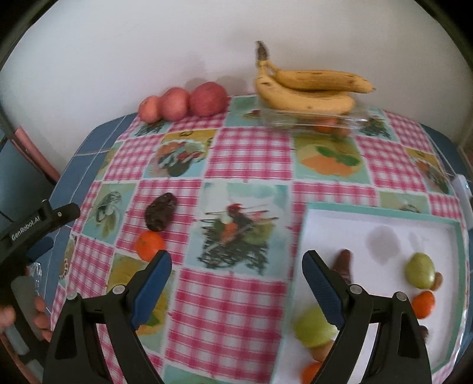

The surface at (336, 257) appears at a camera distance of 0.16 m.
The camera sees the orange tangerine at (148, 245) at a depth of 0.19 m.
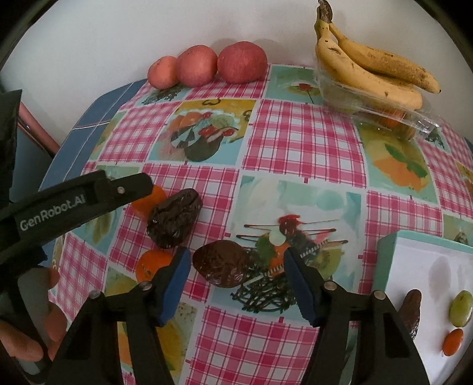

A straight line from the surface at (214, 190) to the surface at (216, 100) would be 0.15 m long.
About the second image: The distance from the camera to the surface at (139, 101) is 0.28 m.
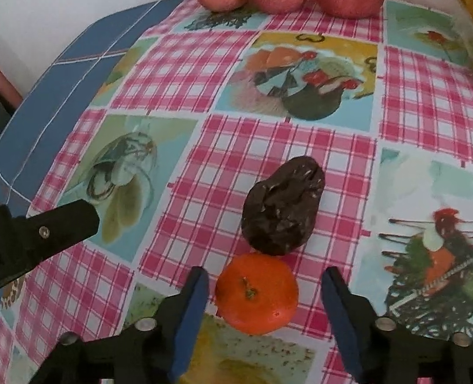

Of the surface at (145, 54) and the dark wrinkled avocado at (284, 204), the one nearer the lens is the dark wrinkled avocado at (284, 204).
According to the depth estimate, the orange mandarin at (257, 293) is 0.11 m from the camera.
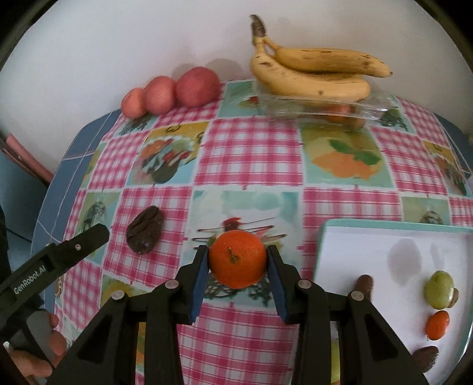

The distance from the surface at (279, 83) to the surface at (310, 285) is 0.20 m.
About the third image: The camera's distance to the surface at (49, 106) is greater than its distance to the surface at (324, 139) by 0.15 m.
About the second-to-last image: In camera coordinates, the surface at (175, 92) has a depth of 0.22 m.
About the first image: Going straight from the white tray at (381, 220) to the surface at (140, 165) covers 0.39 m.
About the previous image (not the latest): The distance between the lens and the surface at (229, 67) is 0.22 m.
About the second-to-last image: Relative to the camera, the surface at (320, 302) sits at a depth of 0.13 m.
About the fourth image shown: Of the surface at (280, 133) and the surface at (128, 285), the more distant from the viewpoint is the surface at (280, 133).
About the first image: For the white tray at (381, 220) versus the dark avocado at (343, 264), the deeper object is the white tray.
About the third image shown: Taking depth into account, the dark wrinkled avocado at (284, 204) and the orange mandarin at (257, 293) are 0.04 m apart.
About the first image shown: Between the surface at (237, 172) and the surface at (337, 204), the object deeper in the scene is the surface at (237, 172).
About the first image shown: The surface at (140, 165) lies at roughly 0.30 m from the camera.
